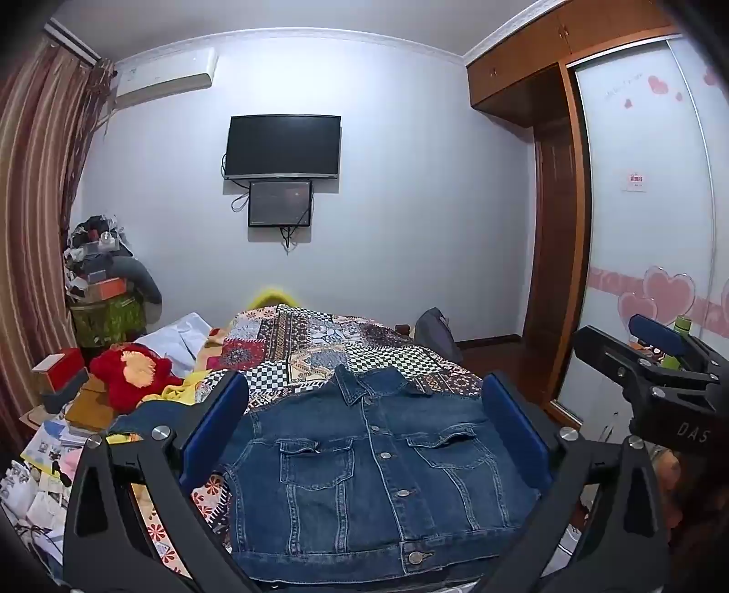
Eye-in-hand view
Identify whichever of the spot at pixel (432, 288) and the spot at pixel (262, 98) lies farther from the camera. The spot at pixel (432, 288)
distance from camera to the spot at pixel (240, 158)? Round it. 149cm
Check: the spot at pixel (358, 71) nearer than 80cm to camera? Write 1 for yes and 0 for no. 0
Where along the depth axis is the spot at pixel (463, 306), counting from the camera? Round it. 214cm
